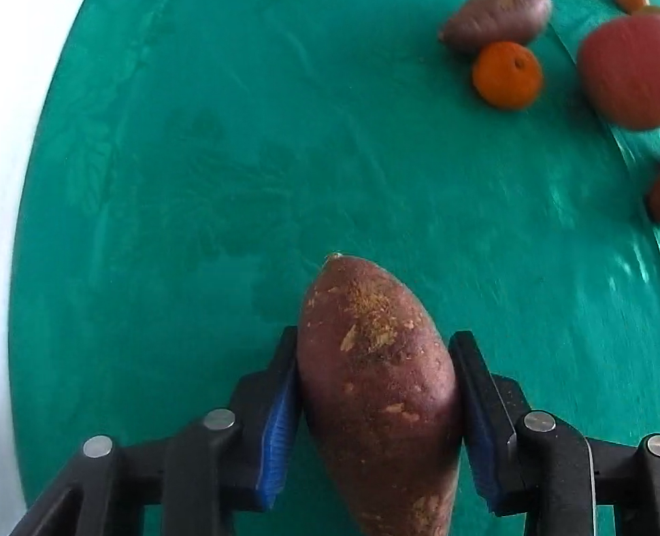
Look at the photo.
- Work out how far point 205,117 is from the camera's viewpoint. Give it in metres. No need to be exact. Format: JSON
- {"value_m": 0.16}
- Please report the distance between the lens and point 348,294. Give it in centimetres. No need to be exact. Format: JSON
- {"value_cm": 10}
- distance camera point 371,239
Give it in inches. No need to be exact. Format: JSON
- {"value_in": 6}
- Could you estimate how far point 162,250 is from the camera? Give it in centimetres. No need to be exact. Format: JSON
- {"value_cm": 14}
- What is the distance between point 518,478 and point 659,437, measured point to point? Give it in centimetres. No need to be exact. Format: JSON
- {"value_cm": 3}
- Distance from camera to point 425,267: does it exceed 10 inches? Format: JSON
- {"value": false}
